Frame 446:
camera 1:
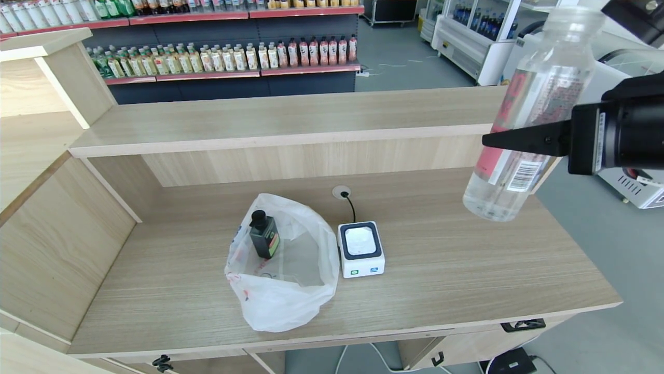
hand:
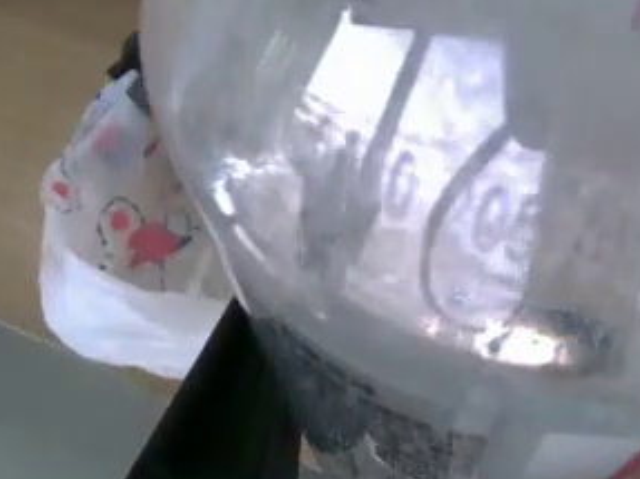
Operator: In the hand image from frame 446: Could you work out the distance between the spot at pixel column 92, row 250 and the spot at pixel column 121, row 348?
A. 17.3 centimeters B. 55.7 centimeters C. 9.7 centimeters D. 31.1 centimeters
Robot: C
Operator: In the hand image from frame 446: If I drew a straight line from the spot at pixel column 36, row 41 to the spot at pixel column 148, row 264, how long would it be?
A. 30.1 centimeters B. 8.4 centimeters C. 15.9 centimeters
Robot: A
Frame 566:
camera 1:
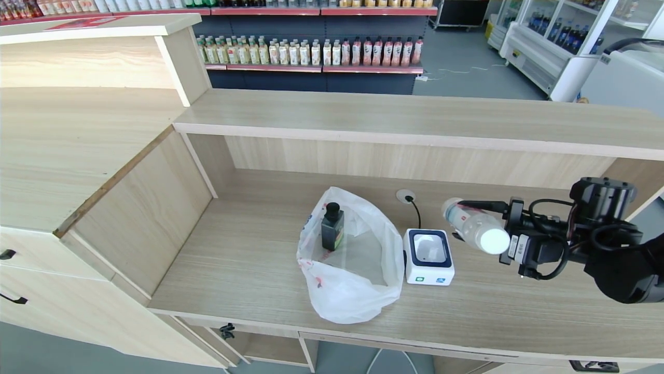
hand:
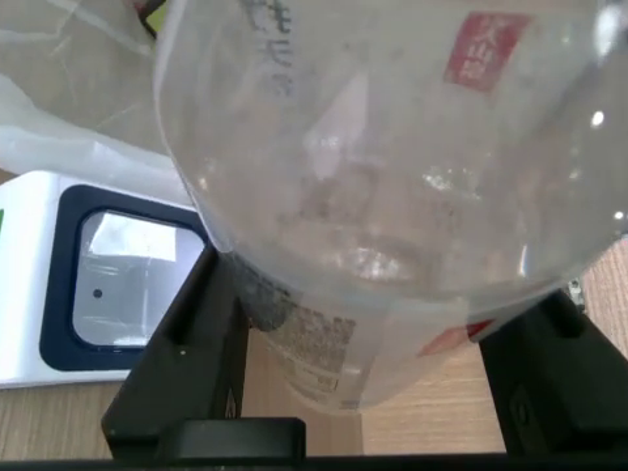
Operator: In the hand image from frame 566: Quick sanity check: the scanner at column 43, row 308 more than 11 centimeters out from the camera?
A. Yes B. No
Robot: A
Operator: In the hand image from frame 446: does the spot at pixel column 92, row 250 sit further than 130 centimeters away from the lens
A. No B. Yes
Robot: A
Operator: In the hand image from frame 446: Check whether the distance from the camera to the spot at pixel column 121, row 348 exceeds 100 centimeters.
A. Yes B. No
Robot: B
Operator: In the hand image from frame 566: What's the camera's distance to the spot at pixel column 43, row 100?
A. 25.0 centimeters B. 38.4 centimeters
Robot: A
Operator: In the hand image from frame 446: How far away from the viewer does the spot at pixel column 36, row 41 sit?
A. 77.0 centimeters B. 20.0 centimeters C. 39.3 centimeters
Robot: A
